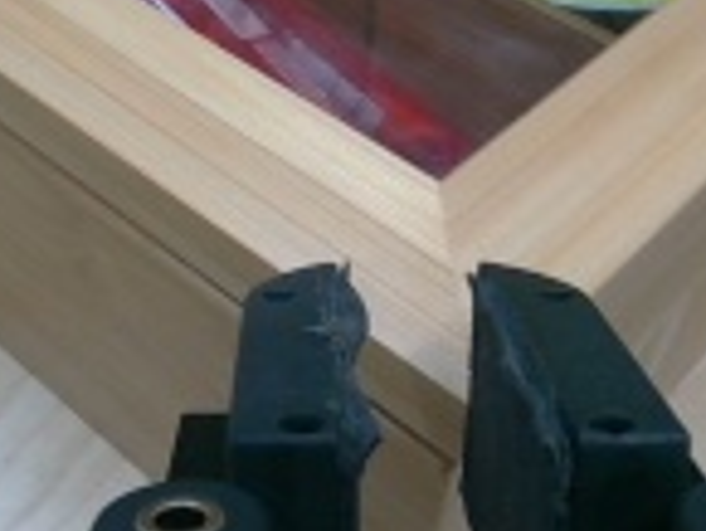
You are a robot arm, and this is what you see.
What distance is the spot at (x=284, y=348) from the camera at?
About 9.1 centimeters
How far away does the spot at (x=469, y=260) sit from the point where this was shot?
About 11.3 centimeters
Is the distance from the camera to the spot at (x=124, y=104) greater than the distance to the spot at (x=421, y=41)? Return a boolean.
False
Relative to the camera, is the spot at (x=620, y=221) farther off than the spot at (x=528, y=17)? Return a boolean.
False
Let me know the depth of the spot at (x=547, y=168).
About 12.5 centimeters
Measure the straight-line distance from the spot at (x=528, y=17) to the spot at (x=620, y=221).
About 7.0 centimeters
